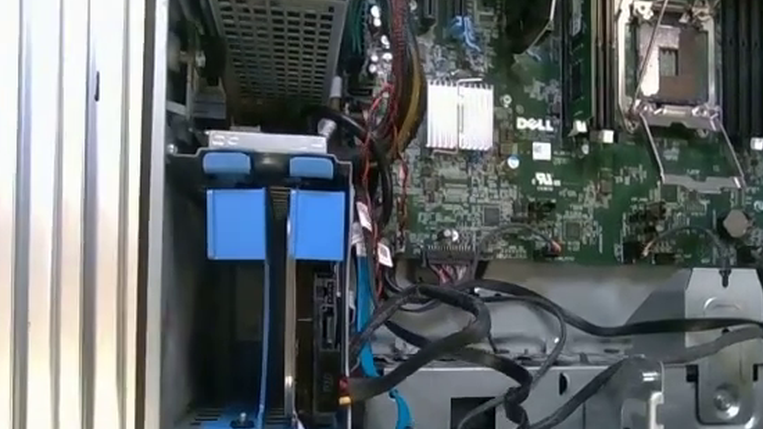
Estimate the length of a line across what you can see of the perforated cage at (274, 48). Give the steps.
Physical span: about 4.9 cm
Endpoints: (226, 45), (337, 54)
Span in the image = sqrt((337 - 226)^2 + (54 - 45)^2) = 111 px
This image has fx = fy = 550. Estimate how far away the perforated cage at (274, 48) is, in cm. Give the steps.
Distance = focal length * physical span / span in the image = 550 * 4.9 / 111 = 24.3 cm
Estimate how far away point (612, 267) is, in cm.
39.2
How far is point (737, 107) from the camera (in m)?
0.39
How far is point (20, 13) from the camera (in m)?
0.34
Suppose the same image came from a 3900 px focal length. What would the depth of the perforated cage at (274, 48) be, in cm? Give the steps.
Distance = focal length * physical span / span in the image = 3900 * 4.9 / 111 = 172.2 cm
